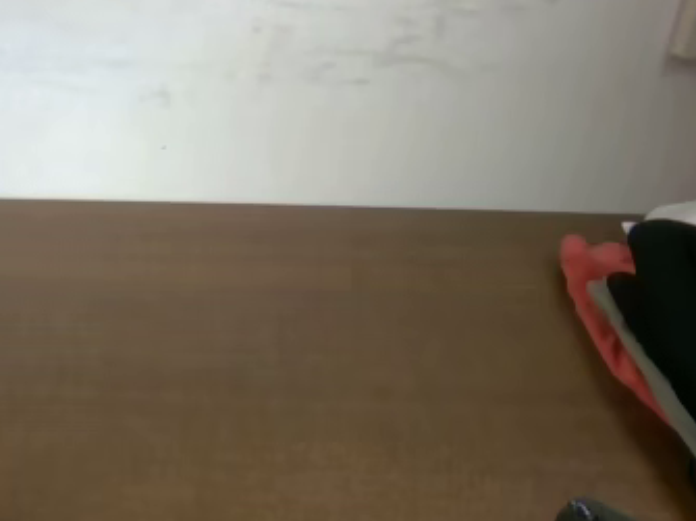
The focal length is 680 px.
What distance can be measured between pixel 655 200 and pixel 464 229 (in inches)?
7.56

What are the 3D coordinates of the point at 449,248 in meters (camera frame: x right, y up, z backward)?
(0.080, 0.010, -0.581)

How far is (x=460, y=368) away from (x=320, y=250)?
0.572ft

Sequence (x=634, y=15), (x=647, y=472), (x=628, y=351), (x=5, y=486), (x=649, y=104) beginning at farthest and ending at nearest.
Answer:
1. (x=649, y=104)
2. (x=634, y=15)
3. (x=628, y=351)
4. (x=647, y=472)
5. (x=5, y=486)

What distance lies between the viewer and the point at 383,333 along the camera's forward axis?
0.45 metres

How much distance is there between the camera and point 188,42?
21.74 inches

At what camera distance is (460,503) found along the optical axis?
328 millimetres

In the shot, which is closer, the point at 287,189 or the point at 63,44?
the point at 63,44

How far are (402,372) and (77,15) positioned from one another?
387mm

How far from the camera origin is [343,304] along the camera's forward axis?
1.579ft

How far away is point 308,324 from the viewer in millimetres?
454

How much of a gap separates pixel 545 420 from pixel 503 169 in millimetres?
304

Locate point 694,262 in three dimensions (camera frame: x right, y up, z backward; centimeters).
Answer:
(21.6, -0.2, -47.0)

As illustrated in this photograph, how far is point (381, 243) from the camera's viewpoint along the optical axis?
57.4 cm

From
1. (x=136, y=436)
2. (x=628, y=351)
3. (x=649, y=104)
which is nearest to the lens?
(x=136, y=436)

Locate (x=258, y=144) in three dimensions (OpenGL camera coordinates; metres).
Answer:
(-0.082, 0.104, -0.601)

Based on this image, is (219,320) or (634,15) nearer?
(219,320)

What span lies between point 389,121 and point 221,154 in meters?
0.15

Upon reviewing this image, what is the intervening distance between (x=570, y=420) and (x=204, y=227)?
32.5cm

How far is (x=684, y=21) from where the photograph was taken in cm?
59.1

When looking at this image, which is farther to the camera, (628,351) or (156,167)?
(156,167)

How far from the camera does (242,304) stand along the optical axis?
1.534ft

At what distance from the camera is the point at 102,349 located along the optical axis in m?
0.40
